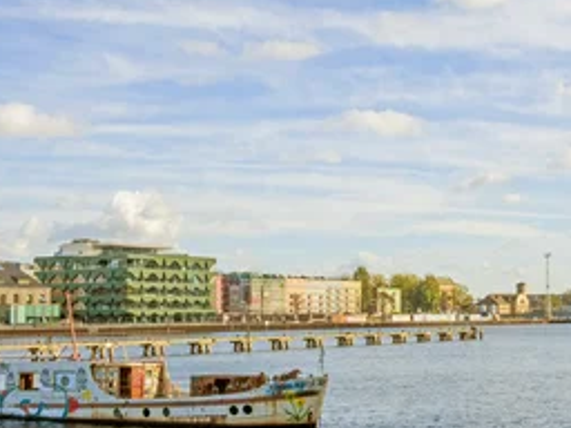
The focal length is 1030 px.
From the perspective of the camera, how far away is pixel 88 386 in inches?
2062

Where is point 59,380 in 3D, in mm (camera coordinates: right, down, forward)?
(-11551, 8533, 53435)

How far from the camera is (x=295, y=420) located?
46778 millimetres

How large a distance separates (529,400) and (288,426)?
62.4 ft

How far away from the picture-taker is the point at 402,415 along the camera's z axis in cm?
5278

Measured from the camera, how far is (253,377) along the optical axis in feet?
165

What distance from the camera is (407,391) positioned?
68.9m

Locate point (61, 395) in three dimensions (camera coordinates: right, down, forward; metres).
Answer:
(-11.36, 9.27, 53.02)

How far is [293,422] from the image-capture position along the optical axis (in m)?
46.7

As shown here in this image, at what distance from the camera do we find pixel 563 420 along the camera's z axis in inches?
1897

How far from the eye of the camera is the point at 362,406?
5850 centimetres

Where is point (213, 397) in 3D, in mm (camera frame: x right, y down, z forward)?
(-3361, 8605, 48245)

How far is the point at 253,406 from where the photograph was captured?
155 ft
